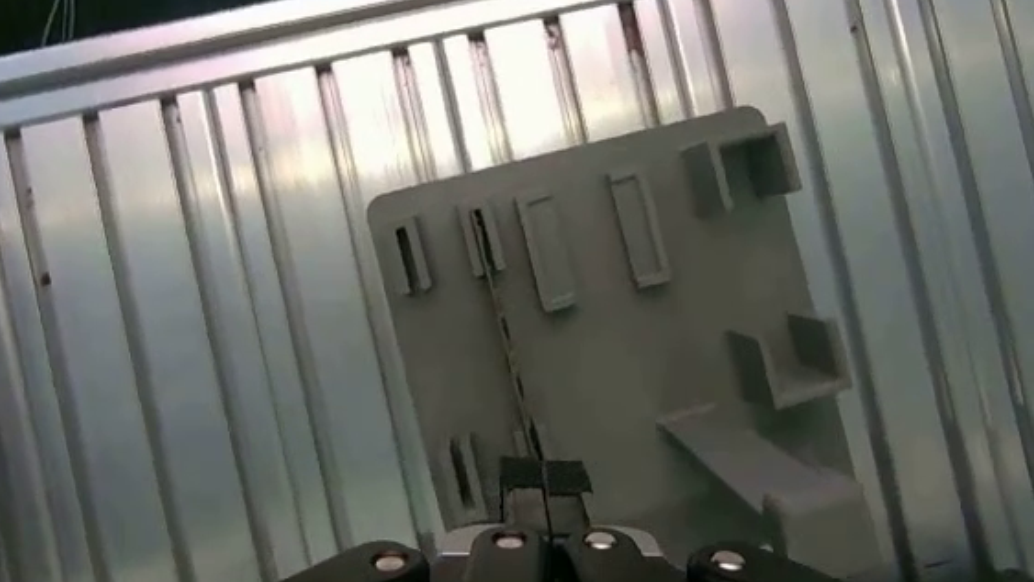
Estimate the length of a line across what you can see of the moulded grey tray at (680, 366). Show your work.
True size ≈ 19.8 cm
Opposite edges: (423, 431), (834, 331)
Apparent size = √((834 - 423)² + (431 - 331)²) = 423 px
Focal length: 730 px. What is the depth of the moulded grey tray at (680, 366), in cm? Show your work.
Depth = focal length × true size / apparent size = 730 × 19.8 / 423 = 34.2 cm
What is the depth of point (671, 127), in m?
0.367
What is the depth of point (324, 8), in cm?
36.9
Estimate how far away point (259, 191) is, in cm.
36.7
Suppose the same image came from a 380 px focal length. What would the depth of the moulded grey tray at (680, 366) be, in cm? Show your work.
Depth = focal length × true size / apparent size = 380 × 19.8 / 423 = 17.8 cm
